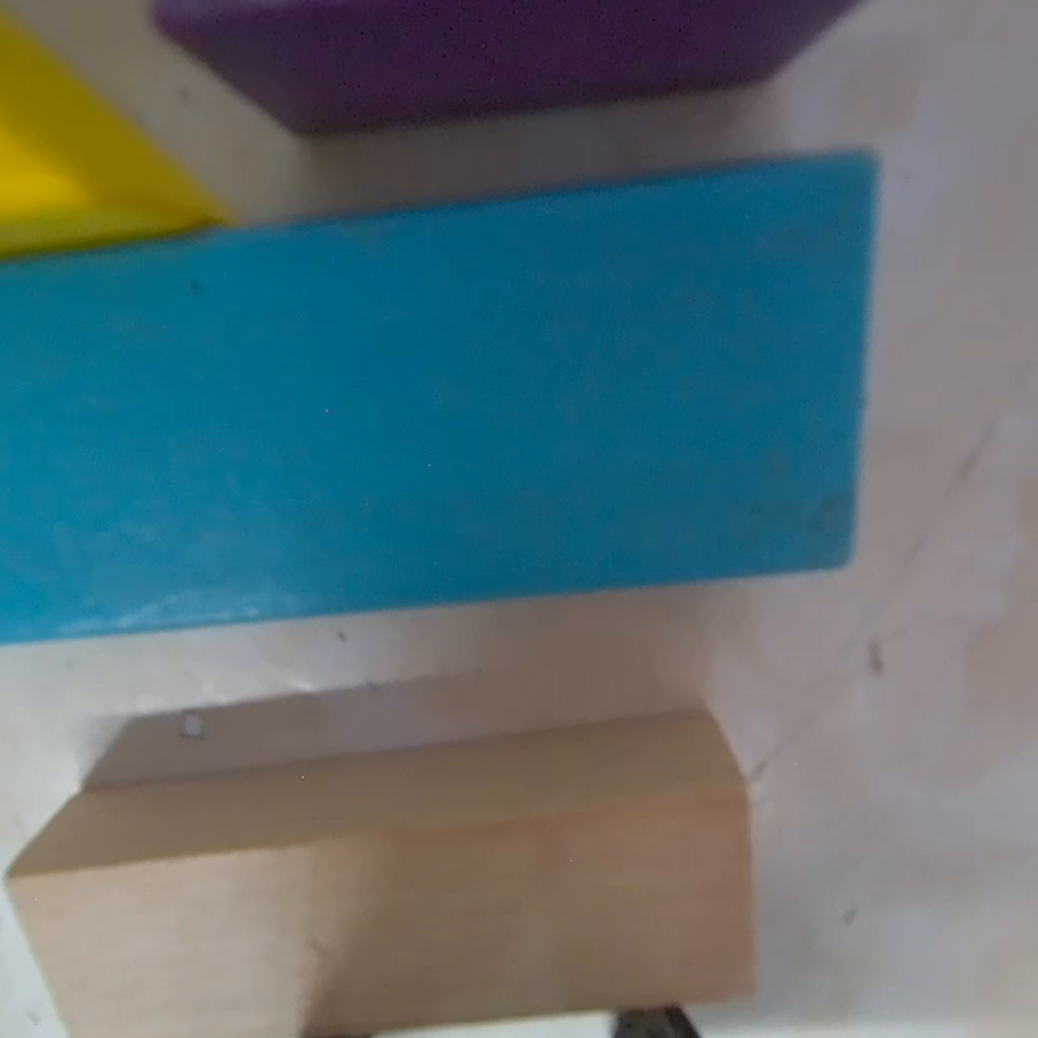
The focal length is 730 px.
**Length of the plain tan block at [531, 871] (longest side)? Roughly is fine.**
Maybe 75 mm.

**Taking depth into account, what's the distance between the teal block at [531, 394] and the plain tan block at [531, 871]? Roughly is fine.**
Roughly 43 mm in a straight line.

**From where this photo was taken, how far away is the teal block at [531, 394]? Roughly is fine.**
Around 58 mm.

